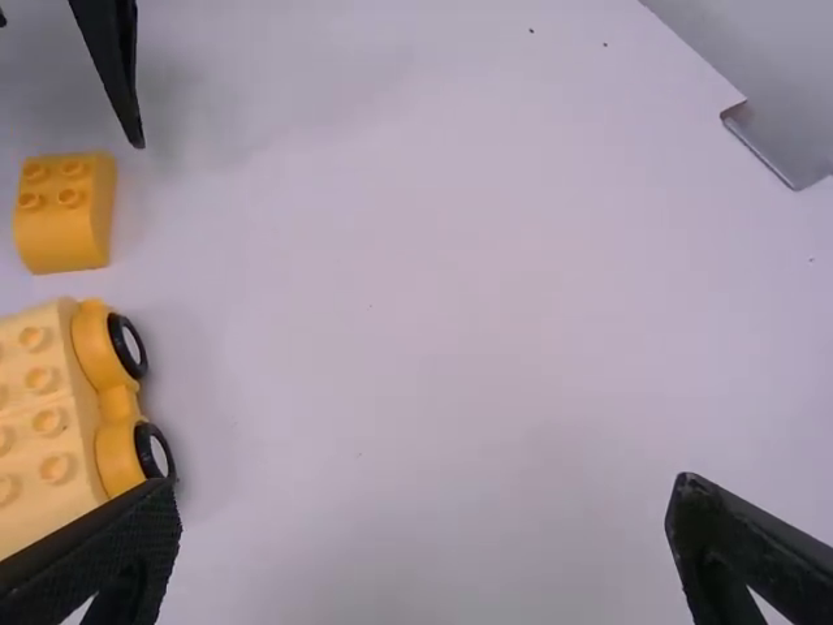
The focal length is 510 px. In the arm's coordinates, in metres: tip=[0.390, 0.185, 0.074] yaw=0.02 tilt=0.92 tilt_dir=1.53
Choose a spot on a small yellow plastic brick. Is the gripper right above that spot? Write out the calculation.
Small yellow plastic brick: pixel (61, 220)
Spot straight below the gripper: (399, 539)
Gap right in the image ~ -0.151 m
Gap up in the image ~ 0.125 m
Image right, in the arm's axes = (cos(yaw), sin(yaw)) = (cos(0.02), sin(0.02)) = (1.000, 0.020)
Image up, in the arm's axes = (-sin(yaw), cos(yaw)) = (-0.020, 1.000)
Move = gap right * image right + gap up * image up = -0.151 * (1.000, 0.020) + 0.125 * (-0.020, 1.000) = (-0.153, 0.122) m
New position = tip + move = (0.390, 0.185) + (-0.153, 0.122) = (0.237, 0.307) m
Distance to move = sqrt((-0.153)**2 + 0.122**2) = 0.196 m
Lined up (within 0.02 m)? 0.196 >= 0.02, so no
